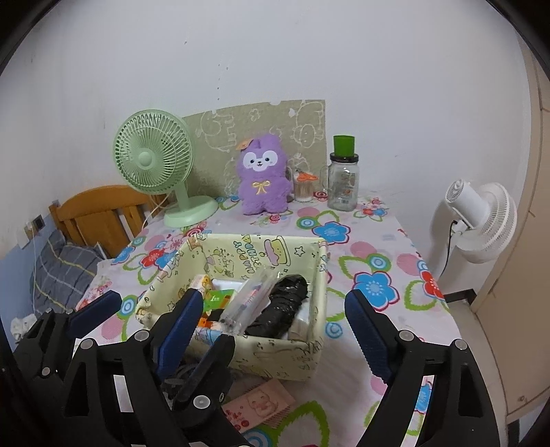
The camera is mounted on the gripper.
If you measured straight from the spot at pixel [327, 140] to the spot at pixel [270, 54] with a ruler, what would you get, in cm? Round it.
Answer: ~31 centimeters
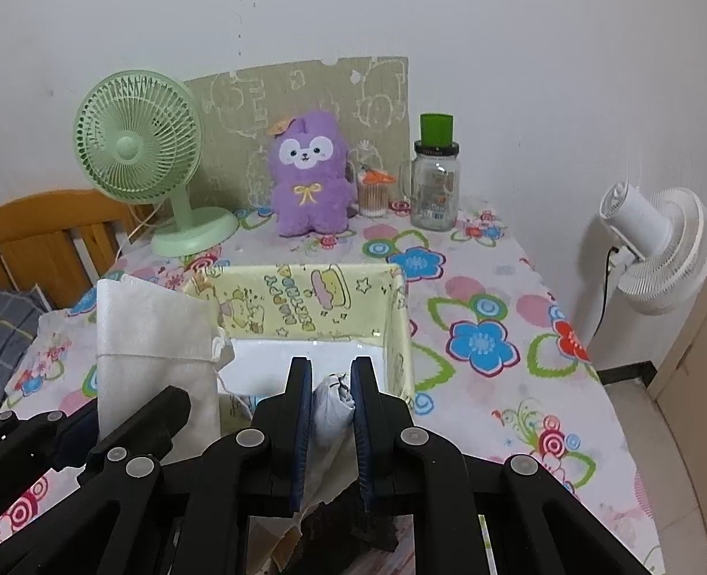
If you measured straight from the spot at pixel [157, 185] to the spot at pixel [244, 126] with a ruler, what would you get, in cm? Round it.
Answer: ~23 centimeters
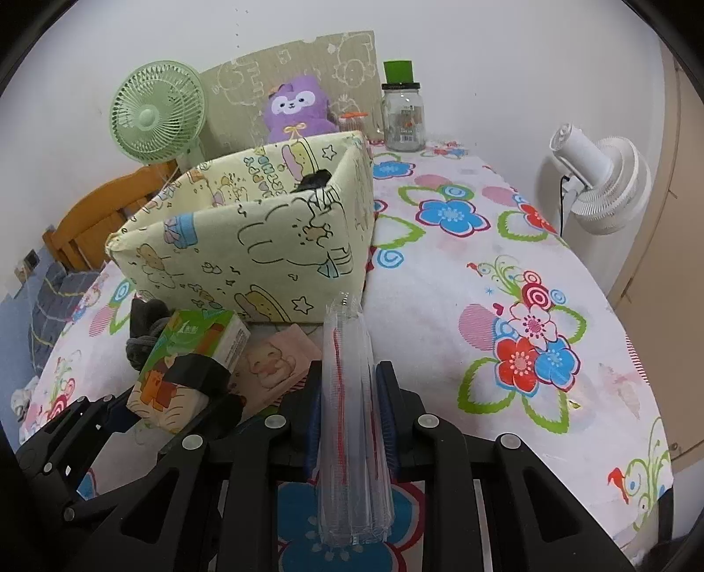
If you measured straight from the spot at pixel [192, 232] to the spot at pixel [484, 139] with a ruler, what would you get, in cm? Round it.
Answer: ~70 centimeters
